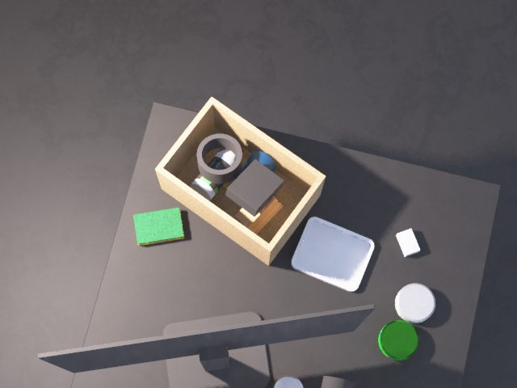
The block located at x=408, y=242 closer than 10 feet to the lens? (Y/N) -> Y
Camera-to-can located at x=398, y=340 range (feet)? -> approximately 7.1 feet
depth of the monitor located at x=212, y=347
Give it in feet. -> approximately 6.3 feet
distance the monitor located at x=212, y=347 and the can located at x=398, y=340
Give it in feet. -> approximately 1.5 feet
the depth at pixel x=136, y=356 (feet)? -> approximately 6.3 feet
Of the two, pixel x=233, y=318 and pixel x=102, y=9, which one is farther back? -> pixel x=102, y=9
